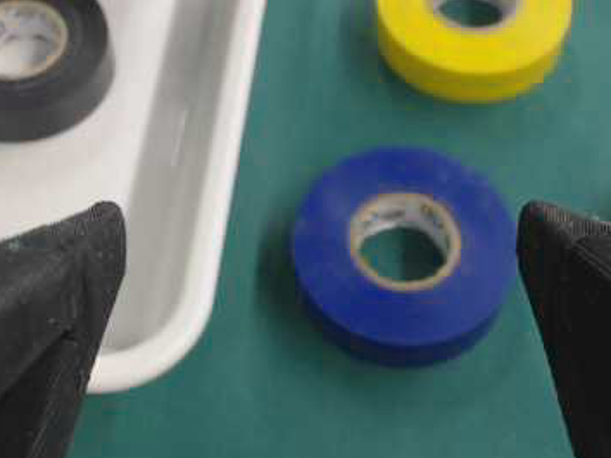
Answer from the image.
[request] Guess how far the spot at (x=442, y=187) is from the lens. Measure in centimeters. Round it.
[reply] 37
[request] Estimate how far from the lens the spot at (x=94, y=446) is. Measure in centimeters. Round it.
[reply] 35
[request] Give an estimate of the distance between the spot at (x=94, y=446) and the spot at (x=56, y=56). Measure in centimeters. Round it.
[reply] 14
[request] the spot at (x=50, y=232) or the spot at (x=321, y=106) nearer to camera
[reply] spot at (x=50, y=232)
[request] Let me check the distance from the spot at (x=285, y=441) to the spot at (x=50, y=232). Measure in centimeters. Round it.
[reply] 21
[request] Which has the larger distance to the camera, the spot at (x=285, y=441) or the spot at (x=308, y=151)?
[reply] spot at (x=308, y=151)
